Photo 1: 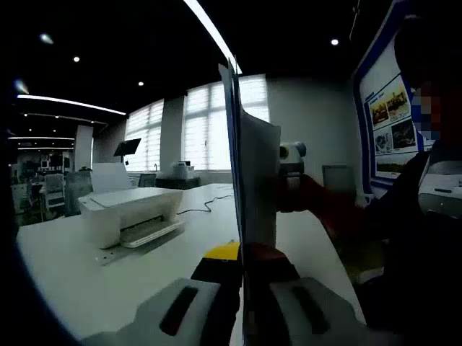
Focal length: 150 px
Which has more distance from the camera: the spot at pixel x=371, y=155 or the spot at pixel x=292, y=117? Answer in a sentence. Of the spot at pixel x=292, y=117 and the spot at pixel x=371, y=155, the one with the larger depth is the spot at pixel x=292, y=117.
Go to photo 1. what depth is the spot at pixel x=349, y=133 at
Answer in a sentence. In camera coordinates, the spot at pixel x=349, y=133 has a depth of 1.99 metres.
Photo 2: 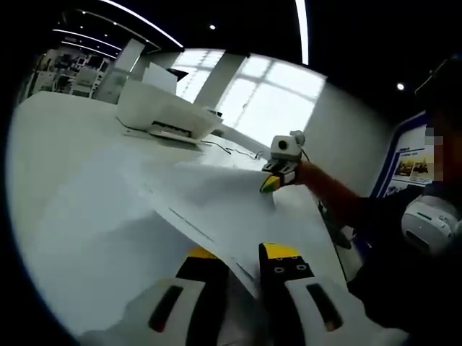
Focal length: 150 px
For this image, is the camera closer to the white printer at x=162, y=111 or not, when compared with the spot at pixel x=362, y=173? yes
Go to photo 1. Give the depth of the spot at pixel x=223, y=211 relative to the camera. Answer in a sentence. Relative to the camera, the spot at pixel x=223, y=211 sits at a depth of 0.81 metres.
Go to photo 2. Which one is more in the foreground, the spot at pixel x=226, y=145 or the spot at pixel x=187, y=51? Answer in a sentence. Between the spot at pixel x=187, y=51 and the spot at pixel x=226, y=145, the nearer to the camera turns out to be the spot at pixel x=226, y=145.
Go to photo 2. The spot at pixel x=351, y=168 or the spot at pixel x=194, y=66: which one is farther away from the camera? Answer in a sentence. In terms of distance to the camera, between the spot at pixel x=351, y=168 and the spot at pixel x=194, y=66 the larger belongs to the spot at pixel x=194, y=66.
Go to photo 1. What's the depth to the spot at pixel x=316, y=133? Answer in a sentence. The spot at pixel x=316, y=133 lies at roughly 2.18 metres from the camera.
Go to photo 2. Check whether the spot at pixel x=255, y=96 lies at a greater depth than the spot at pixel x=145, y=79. yes
